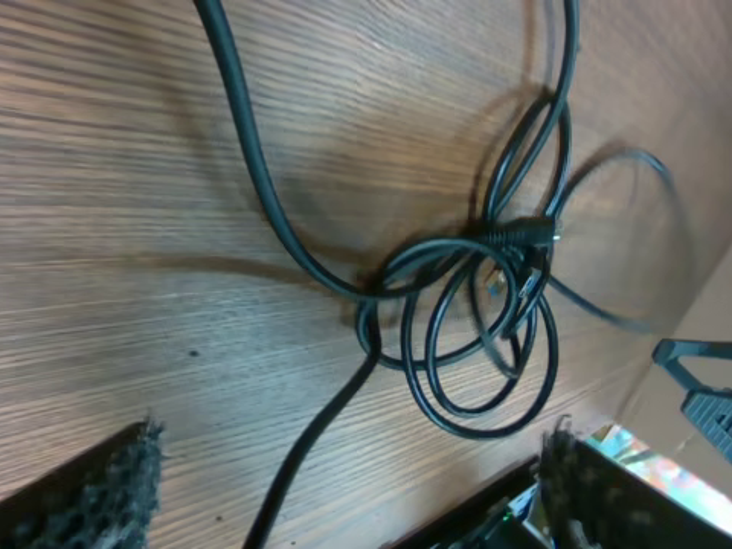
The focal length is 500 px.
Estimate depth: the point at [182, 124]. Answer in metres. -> Roughly 0.141 metres
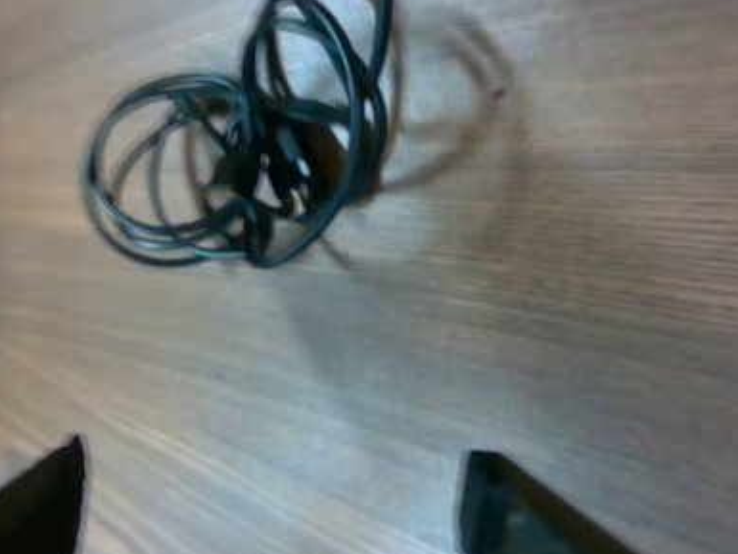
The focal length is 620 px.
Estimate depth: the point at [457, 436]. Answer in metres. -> Roughly 0.293 metres
